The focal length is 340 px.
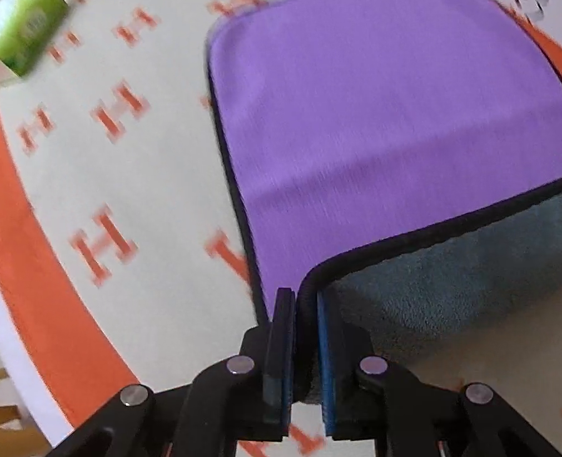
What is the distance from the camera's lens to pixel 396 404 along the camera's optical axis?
6.5 centimetres

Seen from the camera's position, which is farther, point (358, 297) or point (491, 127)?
point (491, 127)

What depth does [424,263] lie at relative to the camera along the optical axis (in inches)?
5.19

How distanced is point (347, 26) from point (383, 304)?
0.223 meters

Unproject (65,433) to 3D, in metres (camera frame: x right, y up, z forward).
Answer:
(-0.169, -0.161, 0.191)

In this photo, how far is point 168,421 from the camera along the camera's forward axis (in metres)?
0.068

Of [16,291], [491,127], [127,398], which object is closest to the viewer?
[127,398]

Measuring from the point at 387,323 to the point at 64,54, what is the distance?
416 millimetres

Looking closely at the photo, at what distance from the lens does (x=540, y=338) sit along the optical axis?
164 millimetres

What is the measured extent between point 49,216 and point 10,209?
0.067 m

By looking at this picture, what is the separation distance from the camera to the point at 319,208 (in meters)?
0.204

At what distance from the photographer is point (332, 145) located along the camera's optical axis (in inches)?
8.39

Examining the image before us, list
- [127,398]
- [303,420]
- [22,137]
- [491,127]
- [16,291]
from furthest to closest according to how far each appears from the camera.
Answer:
[22,137], [16,291], [491,127], [303,420], [127,398]

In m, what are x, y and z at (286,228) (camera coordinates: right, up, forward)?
(0.003, 0.000, 0.204)

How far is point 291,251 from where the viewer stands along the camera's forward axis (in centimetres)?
20.0

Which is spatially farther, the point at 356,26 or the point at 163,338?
the point at 356,26

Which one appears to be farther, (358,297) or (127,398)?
(358,297)

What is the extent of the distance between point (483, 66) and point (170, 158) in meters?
0.253

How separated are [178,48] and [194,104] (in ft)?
0.243

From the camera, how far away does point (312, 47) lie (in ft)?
0.779

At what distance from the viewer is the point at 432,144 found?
0.204 meters

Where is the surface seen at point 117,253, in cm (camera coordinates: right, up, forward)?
(-11.6, -1.9, 22.2)

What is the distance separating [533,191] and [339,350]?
138 mm
